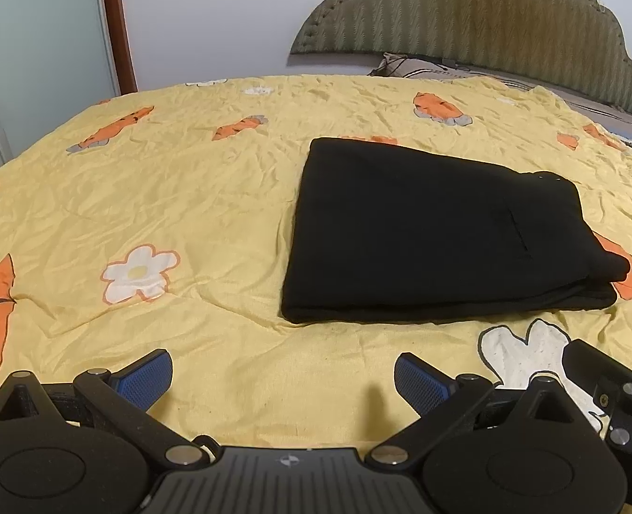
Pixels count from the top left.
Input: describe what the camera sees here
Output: A folded black cloth item, likely a garment, lies on a bed with a yellow floral cover, with a padded headboard behind it and black gripper fingers with blue pads in the foreground.
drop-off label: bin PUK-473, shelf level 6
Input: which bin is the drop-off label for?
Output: bin PUK-473
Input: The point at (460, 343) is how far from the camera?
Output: Roughly 18.5 centimetres.
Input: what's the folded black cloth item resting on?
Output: It's lying on the yellow patterned bedspread.
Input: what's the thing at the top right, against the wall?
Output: It's a padded, greyish-green headboard.
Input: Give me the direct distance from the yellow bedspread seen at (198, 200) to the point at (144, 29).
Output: Roughly 141.3 centimetres.
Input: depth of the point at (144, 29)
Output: Roughly 115.5 centimetres.
